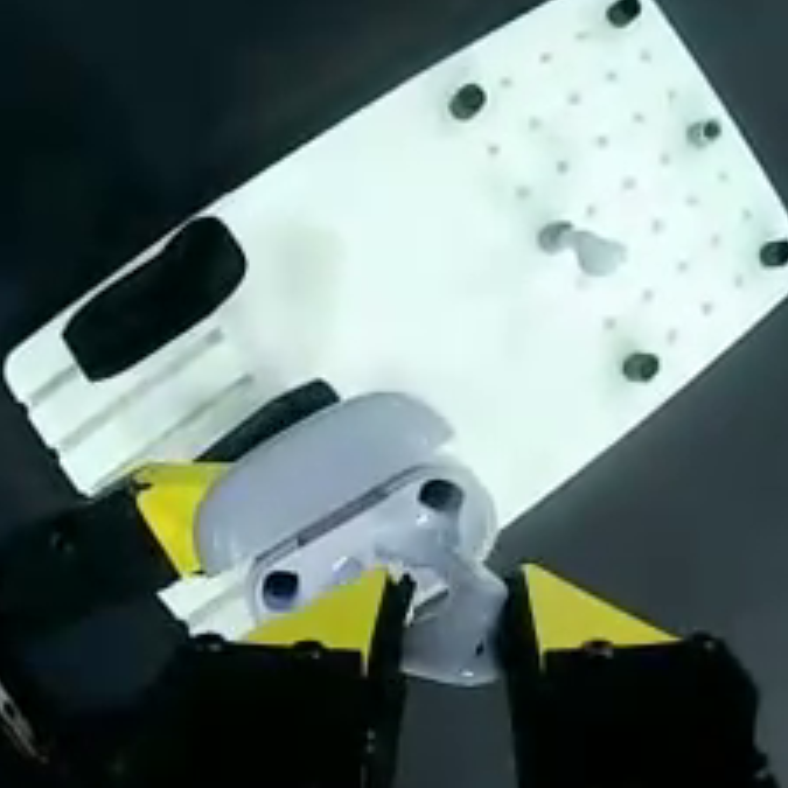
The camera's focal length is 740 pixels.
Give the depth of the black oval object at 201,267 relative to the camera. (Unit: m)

0.218 meters

